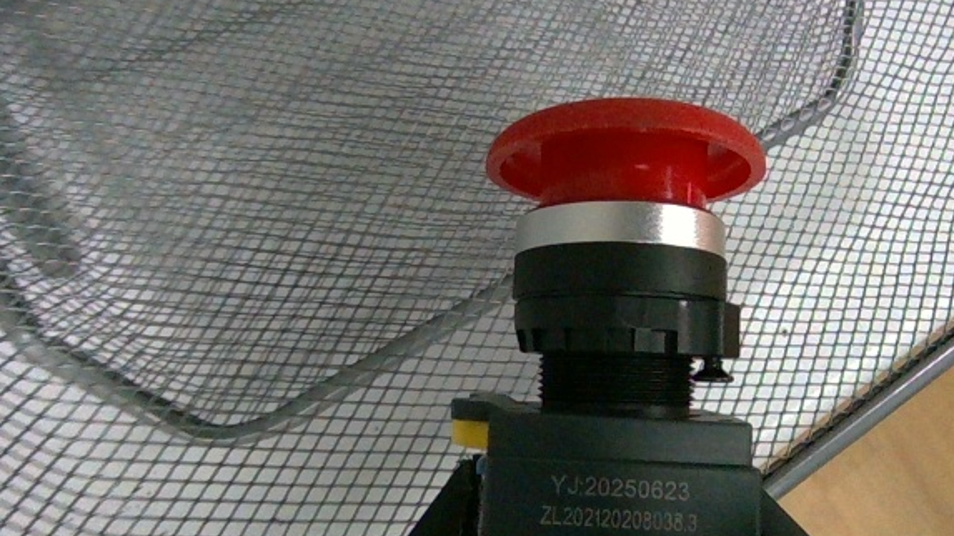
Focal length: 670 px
At full length, the button at <625, 165> measures close to 33 mm.
The distance between the lens and the button at <625, 165> is 80 mm.
Edge to edge, the button at <625, 165> spans 12 mm.
